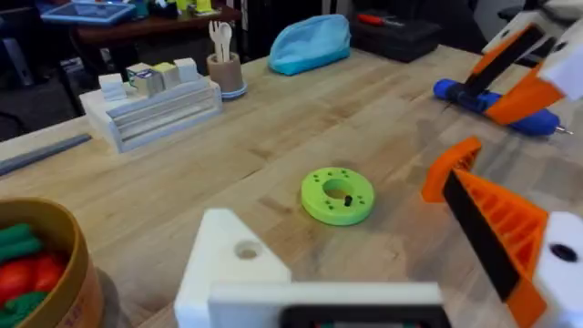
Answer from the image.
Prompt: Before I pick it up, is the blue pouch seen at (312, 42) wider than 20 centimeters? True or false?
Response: false

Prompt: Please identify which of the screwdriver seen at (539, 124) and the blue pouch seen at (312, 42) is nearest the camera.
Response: screwdriver

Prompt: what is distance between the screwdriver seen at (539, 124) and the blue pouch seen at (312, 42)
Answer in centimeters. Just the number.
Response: 44.7

